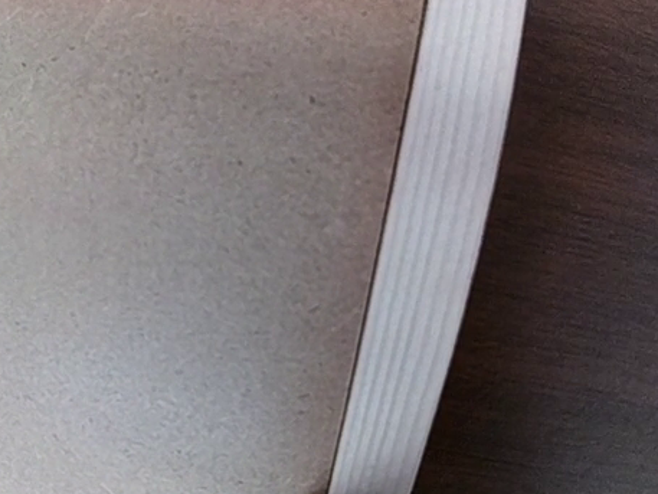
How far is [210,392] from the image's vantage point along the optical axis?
0.092m

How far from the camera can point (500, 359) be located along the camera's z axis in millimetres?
88

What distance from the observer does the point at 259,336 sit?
90mm

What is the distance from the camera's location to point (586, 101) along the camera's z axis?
78 mm

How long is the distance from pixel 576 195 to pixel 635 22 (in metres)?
0.037

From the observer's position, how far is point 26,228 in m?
0.094

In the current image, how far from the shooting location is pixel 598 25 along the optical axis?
0.075 metres

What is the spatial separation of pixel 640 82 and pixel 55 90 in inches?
4.62

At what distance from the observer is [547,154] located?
0.081 meters

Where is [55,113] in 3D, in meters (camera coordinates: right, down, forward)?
(-0.058, -0.029, 0.090)

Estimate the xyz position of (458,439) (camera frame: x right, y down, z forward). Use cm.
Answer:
(2.6, 3.9, 9.2)

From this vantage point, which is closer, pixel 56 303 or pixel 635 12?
pixel 635 12

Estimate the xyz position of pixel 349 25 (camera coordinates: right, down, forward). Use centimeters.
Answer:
(0.3, -4.0, 8.1)

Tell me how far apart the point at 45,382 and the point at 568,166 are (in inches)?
4.72

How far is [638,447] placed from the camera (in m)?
0.086

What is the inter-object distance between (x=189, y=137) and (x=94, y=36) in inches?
1.29

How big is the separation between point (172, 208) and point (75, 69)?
1.50 inches

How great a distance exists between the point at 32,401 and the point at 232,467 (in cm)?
5.3

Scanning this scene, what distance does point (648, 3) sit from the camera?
7.2cm
